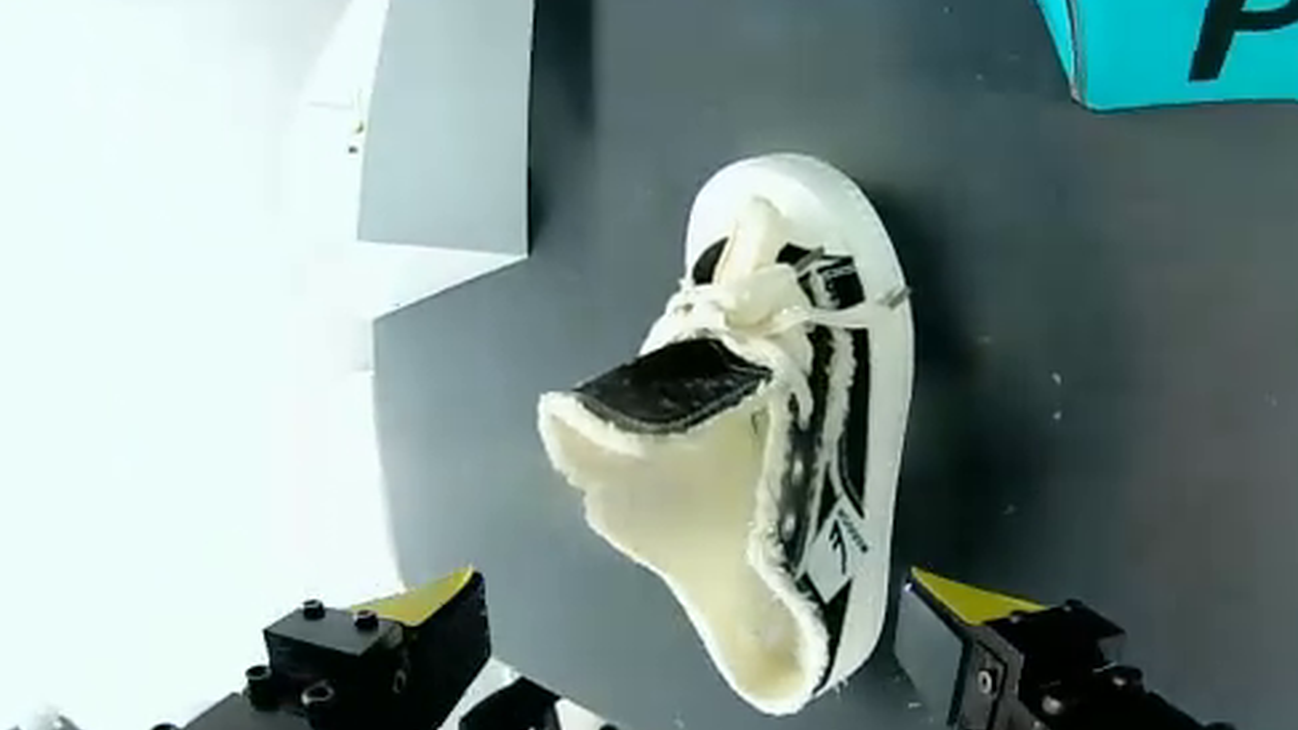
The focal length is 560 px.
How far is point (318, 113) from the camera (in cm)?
55.3
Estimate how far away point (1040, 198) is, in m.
0.20
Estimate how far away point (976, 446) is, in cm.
22.2
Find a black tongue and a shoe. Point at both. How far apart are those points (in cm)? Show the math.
Black tongue: pixel (694, 379), depth: about 18.6 cm
Shoe: pixel (795, 345), depth: about 19.2 cm
Gap in the image plane: about 3.7 cm
Depth gap = 19.2 - 18.6 = 0.6 cm
Total distance = sqrt(gap in the image plane^2 + depth gap^2) = sqrt(3.7^2 + 0.6^2) = 3.7 cm
